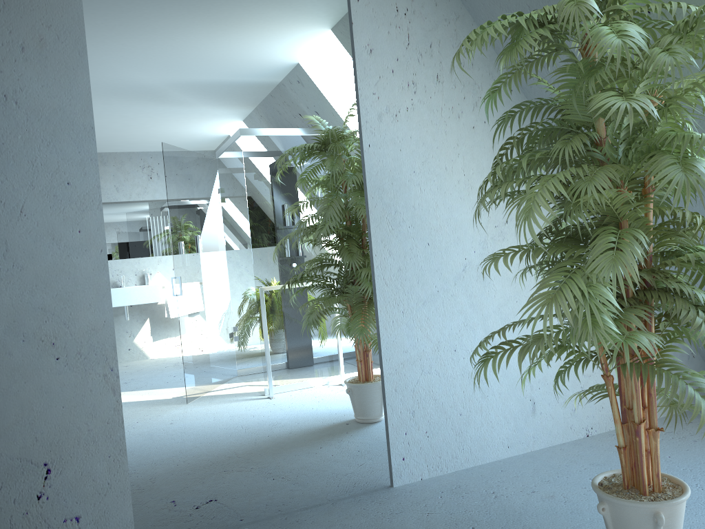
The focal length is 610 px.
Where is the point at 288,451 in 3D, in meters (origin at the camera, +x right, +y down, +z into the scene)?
(-0.27, 0.79, 2.58)

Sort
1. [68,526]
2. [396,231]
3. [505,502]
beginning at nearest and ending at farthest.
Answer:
[68,526] → [505,502] → [396,231]

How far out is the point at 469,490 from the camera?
264 cm

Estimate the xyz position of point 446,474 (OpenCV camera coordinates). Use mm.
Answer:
(438, 980, 2845)

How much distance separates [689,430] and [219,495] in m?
2.38

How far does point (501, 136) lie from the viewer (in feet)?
9.88

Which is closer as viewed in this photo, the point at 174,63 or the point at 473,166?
the point at 174,63

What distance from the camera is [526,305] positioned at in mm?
1635

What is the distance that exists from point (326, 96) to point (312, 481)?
65.7 inches

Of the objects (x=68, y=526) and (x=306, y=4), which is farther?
(x=306, y=4)

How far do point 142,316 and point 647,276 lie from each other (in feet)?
5.85

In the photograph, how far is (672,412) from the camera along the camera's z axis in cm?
211

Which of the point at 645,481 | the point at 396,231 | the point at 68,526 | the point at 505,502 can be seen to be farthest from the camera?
the point at 396,231

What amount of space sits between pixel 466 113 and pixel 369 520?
1876 millimetres

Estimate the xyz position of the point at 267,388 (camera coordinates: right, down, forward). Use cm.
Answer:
(-36, 52, 255)

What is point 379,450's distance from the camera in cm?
274

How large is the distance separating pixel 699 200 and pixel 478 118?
1059mm

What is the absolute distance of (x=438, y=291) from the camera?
286cm

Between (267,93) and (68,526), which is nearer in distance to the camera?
(68,526)

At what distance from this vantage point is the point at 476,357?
2.94 meters

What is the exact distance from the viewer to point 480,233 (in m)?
2.95

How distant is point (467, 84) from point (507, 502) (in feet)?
6.21

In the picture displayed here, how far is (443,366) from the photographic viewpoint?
2.86 m
